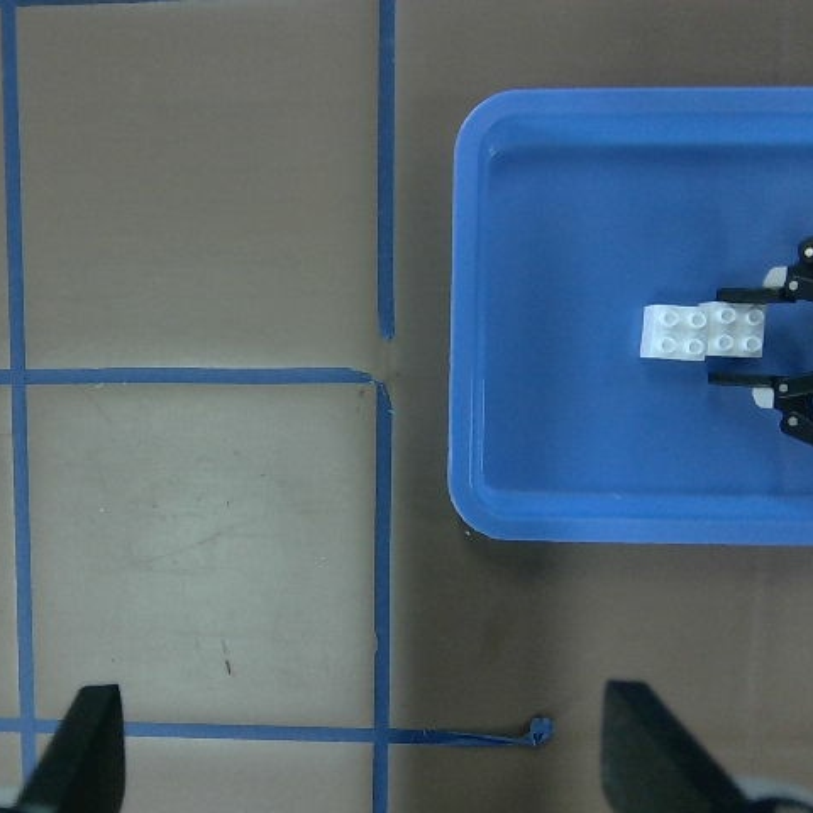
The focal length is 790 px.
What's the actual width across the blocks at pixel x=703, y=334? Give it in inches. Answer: 1.3 in
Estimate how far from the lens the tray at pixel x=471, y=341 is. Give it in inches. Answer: 18.5 in
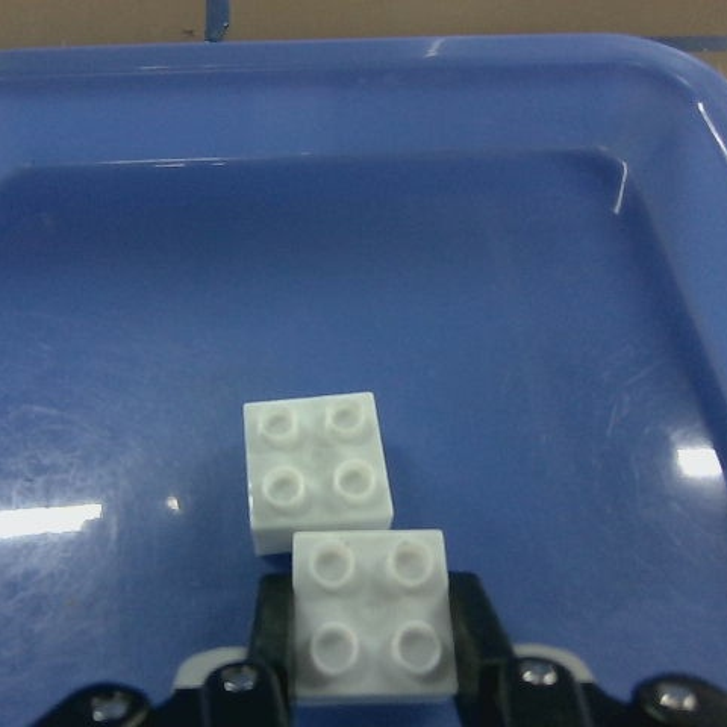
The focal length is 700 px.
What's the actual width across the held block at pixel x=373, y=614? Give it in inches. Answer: 1.2 in
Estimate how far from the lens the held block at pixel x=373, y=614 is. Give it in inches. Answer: 5.5 in
